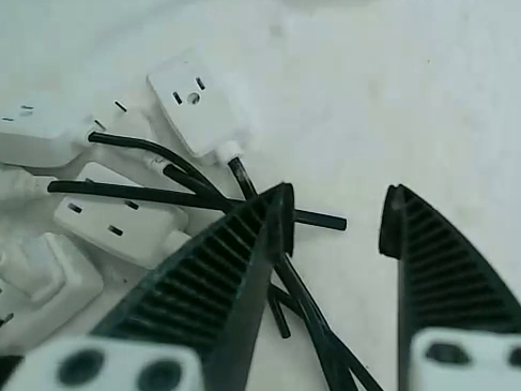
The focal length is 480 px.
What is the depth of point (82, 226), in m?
0.195
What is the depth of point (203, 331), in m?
0.084
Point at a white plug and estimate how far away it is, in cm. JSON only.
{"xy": [199, 108], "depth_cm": 20.7}
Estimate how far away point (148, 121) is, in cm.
22.1
